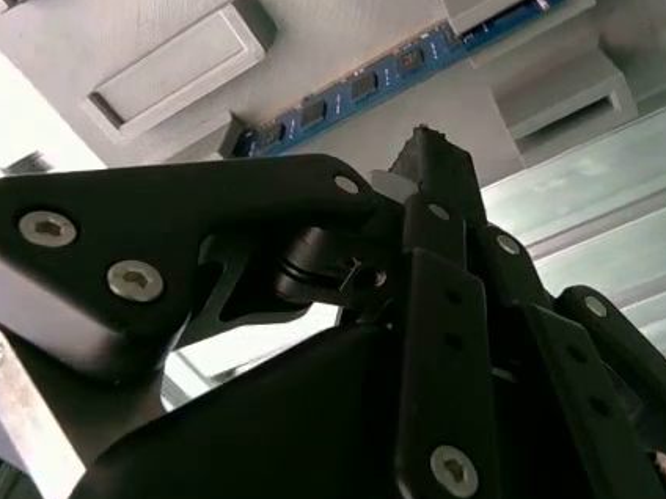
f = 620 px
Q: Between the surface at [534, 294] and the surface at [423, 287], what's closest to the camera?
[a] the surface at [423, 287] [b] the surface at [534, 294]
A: [a]
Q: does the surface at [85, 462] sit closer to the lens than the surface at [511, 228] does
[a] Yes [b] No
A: [a]
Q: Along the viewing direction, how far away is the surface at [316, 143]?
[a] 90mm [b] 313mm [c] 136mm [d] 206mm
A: [d]
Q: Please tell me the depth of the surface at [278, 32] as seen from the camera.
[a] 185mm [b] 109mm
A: [a]
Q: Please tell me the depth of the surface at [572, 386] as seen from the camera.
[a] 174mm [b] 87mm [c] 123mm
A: [b]
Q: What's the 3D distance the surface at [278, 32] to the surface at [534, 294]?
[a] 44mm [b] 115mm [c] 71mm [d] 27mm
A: [b]
